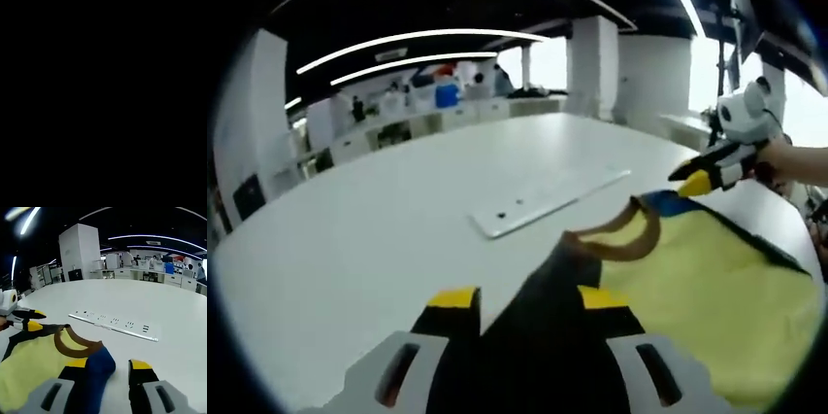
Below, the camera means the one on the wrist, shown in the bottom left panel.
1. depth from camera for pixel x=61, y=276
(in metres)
3.112m
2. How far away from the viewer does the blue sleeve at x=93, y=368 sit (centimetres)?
12.5cm
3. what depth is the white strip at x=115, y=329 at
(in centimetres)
22.7cm
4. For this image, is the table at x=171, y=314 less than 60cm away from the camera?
yes
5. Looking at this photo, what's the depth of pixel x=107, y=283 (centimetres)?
69.1cm
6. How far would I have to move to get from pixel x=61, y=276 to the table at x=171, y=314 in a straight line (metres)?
3.677m
